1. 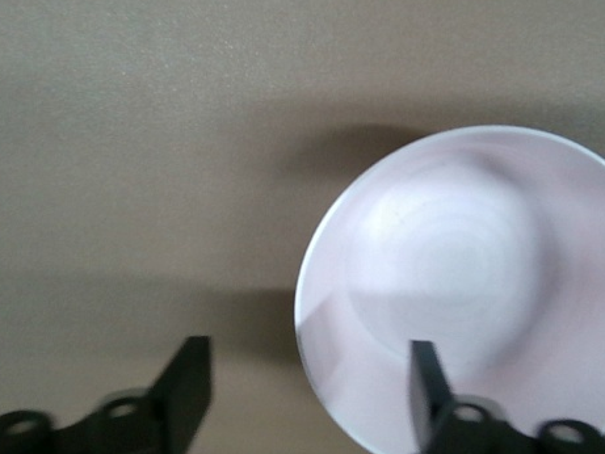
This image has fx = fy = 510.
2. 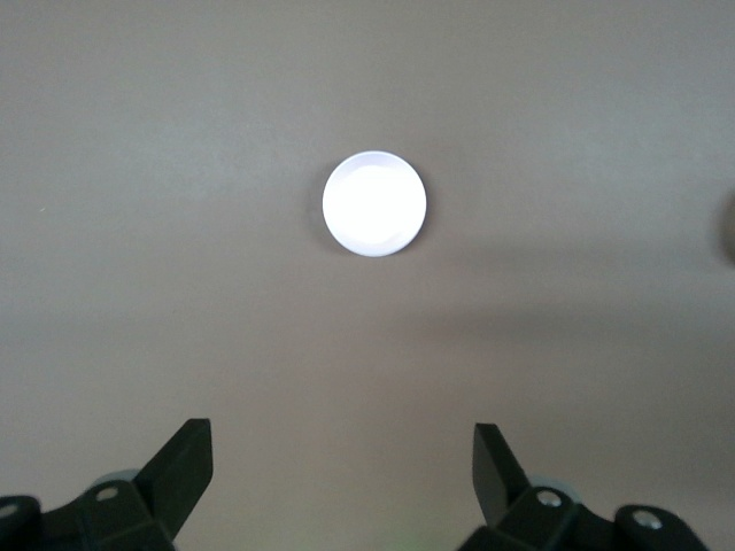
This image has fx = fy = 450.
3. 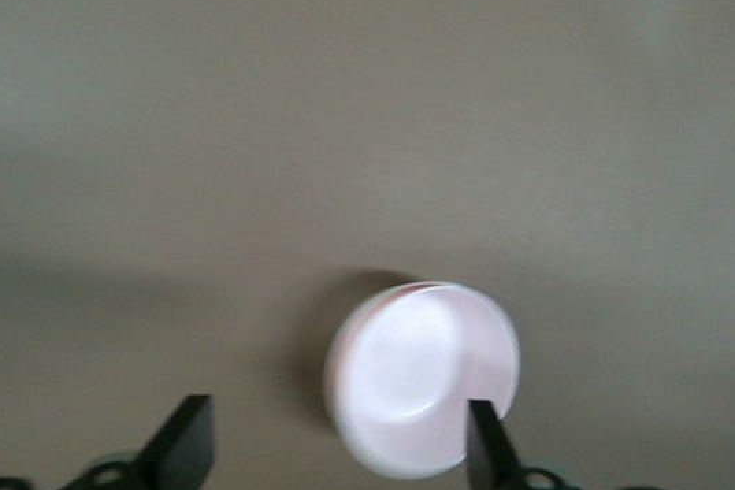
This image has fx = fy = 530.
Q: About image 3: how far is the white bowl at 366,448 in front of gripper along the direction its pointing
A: about 15.7 cm
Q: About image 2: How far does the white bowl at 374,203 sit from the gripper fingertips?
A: about 40.0 cm
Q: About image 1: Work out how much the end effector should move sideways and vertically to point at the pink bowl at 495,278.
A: 7.1 cm right, 2.4 cm up
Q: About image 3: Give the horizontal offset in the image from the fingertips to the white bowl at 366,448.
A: 0.6 cm right
